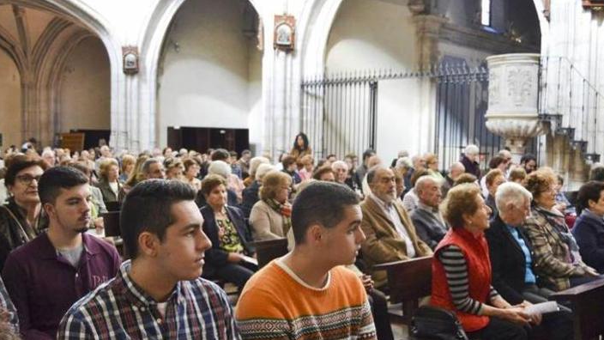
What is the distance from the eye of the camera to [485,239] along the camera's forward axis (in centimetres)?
401

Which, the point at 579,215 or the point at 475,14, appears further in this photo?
the point at 475,14

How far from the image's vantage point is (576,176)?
1013cm

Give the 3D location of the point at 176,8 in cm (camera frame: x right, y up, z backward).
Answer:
(-314, 404, -1691)

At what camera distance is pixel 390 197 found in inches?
199

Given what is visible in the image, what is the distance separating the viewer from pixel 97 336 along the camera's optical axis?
1.77 metres

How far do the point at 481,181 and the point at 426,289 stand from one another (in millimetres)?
3935

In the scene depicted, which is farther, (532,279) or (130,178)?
(130,178)

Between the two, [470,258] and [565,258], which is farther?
[565,258]

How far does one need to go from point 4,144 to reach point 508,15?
15732 millimetres

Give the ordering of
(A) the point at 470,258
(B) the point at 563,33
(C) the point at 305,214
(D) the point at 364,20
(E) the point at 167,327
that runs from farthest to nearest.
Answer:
(D) the point at 364,20 → (B) the point at 563,33 → (A) the point at 470,258 → (C) the point at 305,214 → (E) the point at 167,327

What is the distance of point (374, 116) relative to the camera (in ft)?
44.1

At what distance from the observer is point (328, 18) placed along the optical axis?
553 inches

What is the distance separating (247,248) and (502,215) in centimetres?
210

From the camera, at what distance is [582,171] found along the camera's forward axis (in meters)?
10.1

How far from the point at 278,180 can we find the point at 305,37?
30.0ft

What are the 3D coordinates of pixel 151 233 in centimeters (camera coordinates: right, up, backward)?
(-43, -18, -192)

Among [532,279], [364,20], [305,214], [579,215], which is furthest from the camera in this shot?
[364,20]

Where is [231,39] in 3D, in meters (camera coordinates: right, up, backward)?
(-1.91, 3.52, -18.29)

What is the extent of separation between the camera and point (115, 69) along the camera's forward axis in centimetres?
1797

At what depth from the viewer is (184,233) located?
6.34ft

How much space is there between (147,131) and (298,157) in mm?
7877

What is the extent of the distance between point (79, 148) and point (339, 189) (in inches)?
739
